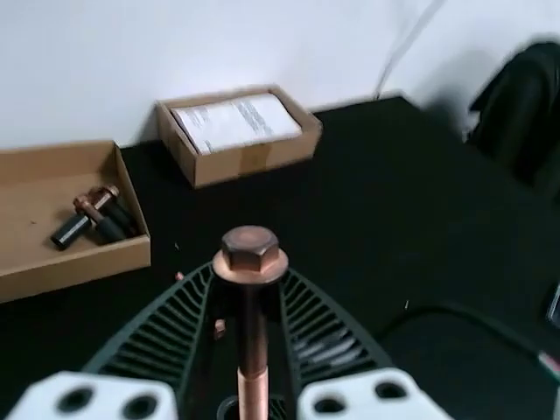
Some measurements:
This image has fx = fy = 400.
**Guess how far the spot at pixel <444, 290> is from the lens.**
443 mm

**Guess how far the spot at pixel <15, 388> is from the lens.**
296 mm

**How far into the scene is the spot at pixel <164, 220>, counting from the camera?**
432 mm

